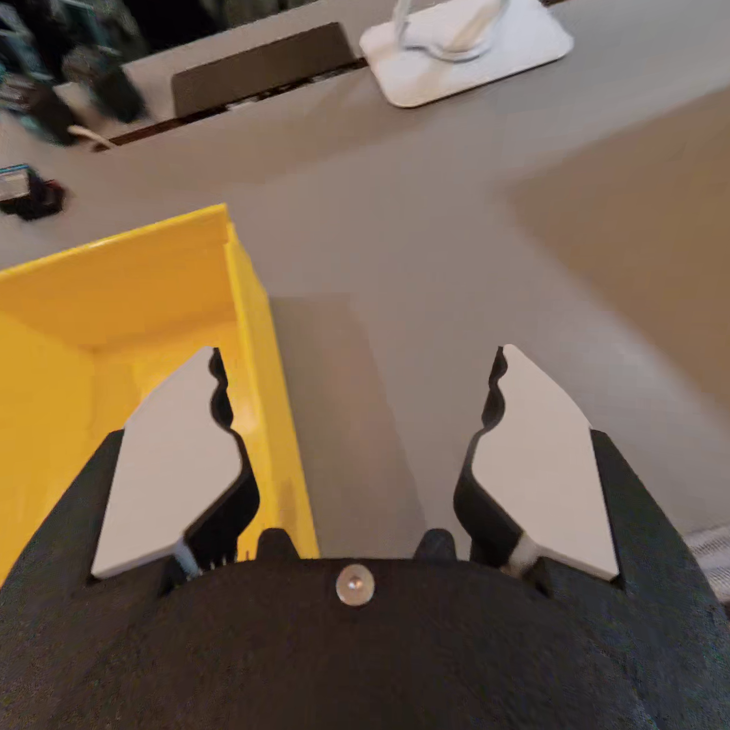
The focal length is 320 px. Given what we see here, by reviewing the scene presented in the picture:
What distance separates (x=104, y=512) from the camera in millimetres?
63

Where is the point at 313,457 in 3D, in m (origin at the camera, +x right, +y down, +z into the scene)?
(-0.043, 0.077, 0.263)

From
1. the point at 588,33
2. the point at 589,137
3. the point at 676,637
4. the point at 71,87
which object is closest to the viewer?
the point at 676,637

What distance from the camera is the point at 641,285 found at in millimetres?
281

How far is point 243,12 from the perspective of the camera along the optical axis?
69.97 inches

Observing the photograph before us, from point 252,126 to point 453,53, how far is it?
26.2cm

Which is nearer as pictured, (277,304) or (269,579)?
(269,579)

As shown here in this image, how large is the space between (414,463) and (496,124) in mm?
379

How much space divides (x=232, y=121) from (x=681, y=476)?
0.589m

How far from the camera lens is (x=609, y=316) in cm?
27.5

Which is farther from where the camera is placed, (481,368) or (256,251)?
(256,251)

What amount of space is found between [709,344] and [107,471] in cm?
38.5

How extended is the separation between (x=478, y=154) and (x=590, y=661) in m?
0.418

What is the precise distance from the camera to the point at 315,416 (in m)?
0.274

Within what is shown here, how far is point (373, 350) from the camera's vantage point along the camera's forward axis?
11.38 inches

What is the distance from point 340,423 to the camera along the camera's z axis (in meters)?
0.270

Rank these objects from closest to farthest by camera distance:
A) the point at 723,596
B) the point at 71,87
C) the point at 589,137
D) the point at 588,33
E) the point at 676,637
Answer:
the point at 676,637 → the point at 723,596 → the point at 589,137 → the point at 588,33 → the point at 71,87

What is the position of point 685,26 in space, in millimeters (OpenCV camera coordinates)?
(368, -389, 376)

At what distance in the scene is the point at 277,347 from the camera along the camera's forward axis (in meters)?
0.301

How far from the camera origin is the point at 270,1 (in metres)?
1.789

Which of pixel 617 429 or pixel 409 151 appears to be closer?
pixel 617 429

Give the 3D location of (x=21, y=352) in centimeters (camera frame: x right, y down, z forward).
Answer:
(-28.2, -1.0, 25.7)

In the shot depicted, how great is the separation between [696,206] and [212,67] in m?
0.613
